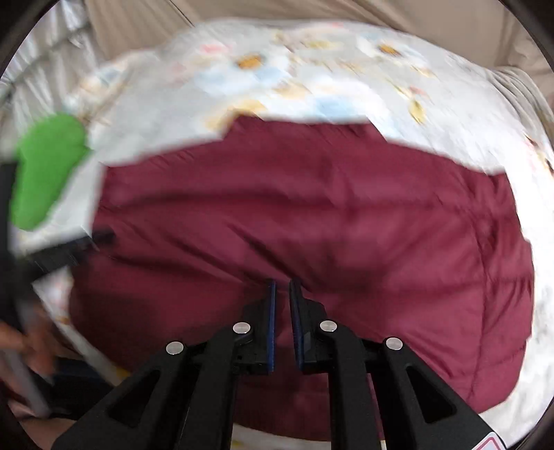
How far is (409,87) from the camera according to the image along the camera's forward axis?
0.278 meters

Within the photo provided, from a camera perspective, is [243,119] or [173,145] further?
[173,145]

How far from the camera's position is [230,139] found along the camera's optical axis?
0.219 meters

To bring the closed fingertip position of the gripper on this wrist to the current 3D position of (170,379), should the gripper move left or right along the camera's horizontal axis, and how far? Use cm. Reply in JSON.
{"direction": "left", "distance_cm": 3.4}

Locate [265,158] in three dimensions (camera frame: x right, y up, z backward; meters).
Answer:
(-0.012, 0.071, -0.198)

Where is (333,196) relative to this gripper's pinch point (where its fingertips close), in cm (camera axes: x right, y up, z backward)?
(4.5, 6.6, -4.4)

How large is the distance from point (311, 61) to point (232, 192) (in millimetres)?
375

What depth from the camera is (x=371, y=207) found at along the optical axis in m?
0.168

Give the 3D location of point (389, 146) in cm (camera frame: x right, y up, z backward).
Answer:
(11.8, 9.0, -19.2)

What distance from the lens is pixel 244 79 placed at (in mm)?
360

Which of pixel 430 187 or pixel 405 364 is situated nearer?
pixel 405 364

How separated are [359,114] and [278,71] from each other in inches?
8.46

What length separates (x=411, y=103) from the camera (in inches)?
10.36

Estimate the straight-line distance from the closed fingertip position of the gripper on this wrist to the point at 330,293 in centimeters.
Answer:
4.3

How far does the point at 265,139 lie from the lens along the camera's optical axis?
21.2cm

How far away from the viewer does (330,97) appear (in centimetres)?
28.9

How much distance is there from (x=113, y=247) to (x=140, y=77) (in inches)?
26.93

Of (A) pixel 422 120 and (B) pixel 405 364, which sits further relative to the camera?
(A) pixel 422 120

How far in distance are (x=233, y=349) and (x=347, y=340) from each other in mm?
40

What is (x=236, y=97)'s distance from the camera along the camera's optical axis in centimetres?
33.2

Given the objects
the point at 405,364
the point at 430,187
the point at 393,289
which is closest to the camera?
the point at 405,364

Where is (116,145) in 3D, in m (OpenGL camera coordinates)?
(-0.376, 0.200, -0.361)

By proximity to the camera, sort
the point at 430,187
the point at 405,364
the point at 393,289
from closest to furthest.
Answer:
the point at 405,364
the point at 393,289
the point at 430,187

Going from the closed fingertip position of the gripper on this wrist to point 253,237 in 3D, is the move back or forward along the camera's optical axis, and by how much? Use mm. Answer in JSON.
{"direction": "forward", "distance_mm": 34}

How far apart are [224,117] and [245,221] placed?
236mm

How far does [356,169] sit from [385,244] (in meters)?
0.074

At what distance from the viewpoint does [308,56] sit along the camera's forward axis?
13.51 inches
